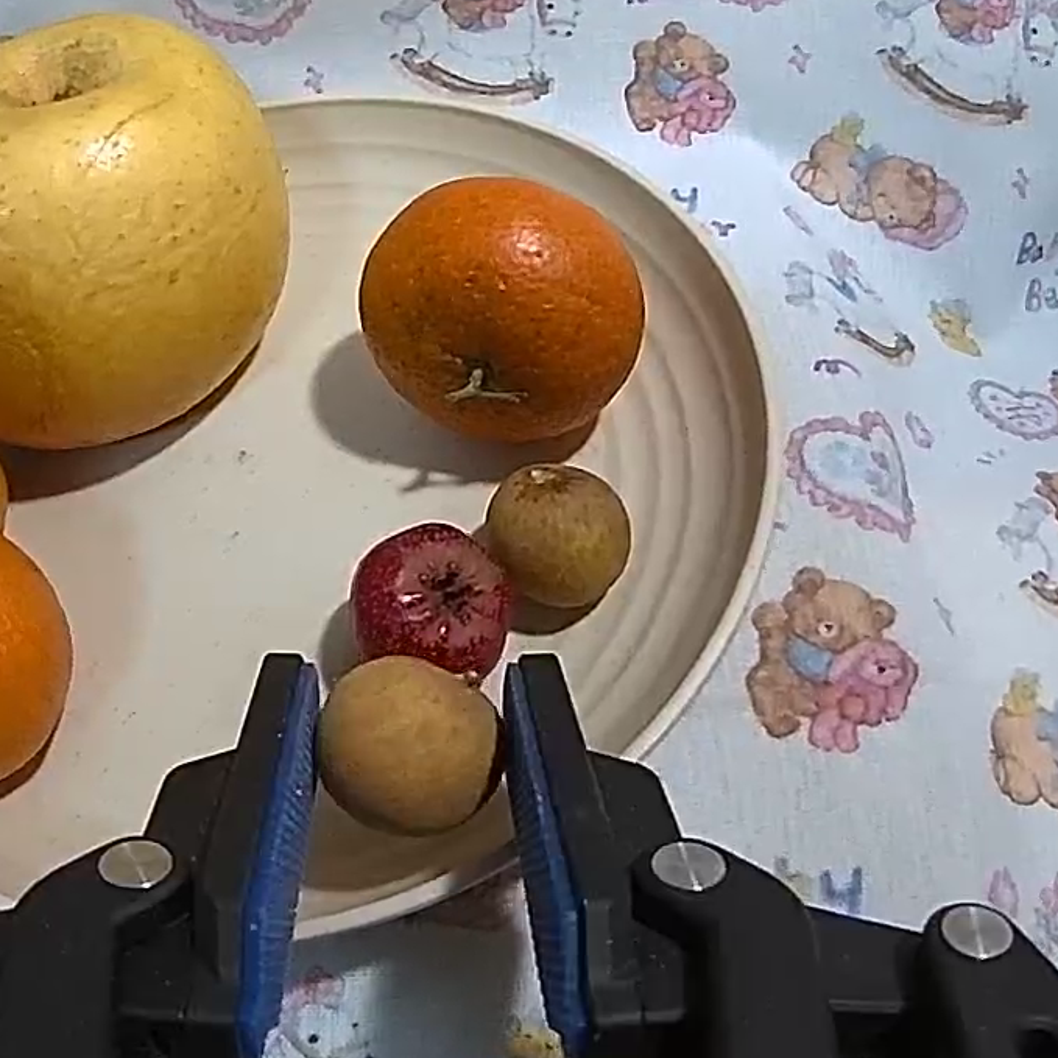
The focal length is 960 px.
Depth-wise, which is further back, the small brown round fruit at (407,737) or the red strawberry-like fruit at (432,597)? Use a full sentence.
Comparing how far the small brown round fruit at (407,737) and the red strawberry-like fruit at (432,597) are from the camera, the farther is the red strawberry-like fruit.
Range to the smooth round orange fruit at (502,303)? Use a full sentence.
The range from the camera to the smooth round orange fruit at (502,303) is 0.153 m.
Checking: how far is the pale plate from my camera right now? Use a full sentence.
The pale plate lies at roughly 0.178 m from the camera.
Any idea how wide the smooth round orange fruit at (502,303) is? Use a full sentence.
For the smooth round orange fruit at (502,303), the width is 0.049 m.
